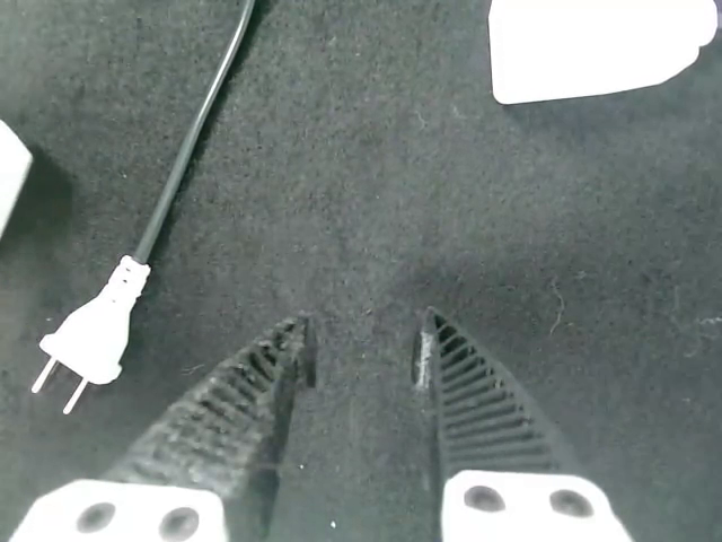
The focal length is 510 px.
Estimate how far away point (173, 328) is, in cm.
16.5
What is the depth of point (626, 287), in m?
0.15
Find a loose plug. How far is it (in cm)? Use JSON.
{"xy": [95, 339], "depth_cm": 15.9}
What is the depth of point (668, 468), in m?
0.15
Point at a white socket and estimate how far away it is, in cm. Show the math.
Pixel: (588, 45)
Opposite edges: (490, 51), (698, 51)
Size in pixels = 698 - 490 = 208 px
Real size: about 5.7 cm
Distance = focal length * real size / size in pixels = 510 * 5.7 / 208 = 14.0 cm
